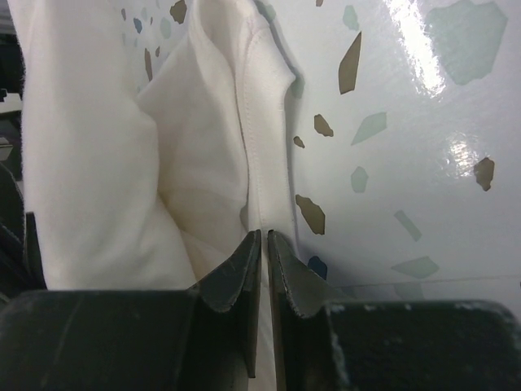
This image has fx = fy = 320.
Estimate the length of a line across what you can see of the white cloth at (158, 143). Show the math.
Real size ≈ 9.1 cm
Edges: (23, 145), (285, 142)
Apparent size = sqrt((285 - 23)^2 + (145 - 142)^2) = 262 px
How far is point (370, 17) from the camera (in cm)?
9.5
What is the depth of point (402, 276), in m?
0.104
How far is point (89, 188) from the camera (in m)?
0.110
